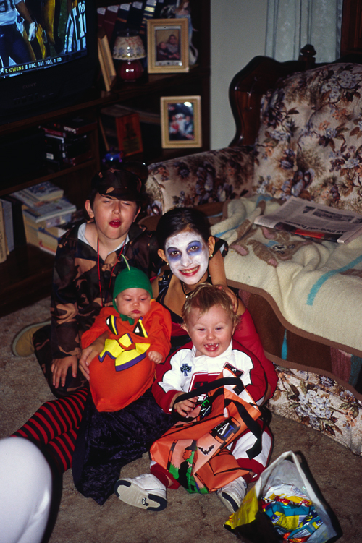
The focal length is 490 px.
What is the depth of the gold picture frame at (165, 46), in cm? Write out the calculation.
Edges: (168, 18), (168, 73)
Real size ~ 32.9 cm
Apparent size = 73 - 18 = 55 px
Depth = focal length * real size / apparent size = 490 * 32.9 / 55 = 293.1 cm
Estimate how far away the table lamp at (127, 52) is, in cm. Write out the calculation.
Edges: (120, 31), (137, 78)
Real size ~ 28.9 cm
Apparent size = sqrt((137 - 120)**2 + (78 - 31)**2) = 50 px
Depth = focal length * real size / apparent size = 490 * 28.9 / 50 = 283.2 cm
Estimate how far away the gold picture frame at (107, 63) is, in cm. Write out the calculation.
Edges: (99, 31), (111, 86)
Real size ~ 30.5 cm
Apparent size = sqrt((111 - 99)**2 + (86 - 31)**2) = 56 px
Depth = focal length * real size / apparent size = 490 * 30.5 / 56 = 266.9 cm
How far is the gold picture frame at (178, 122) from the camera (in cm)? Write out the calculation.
Edges: (180, 96), (180, 148)
Real size ~ 34.0 cm
Apparent size = 148 - 96 = 52 px
Depth = focal length * real size / apparent size = 490 * 34.0 / 52 = 320.4 cm
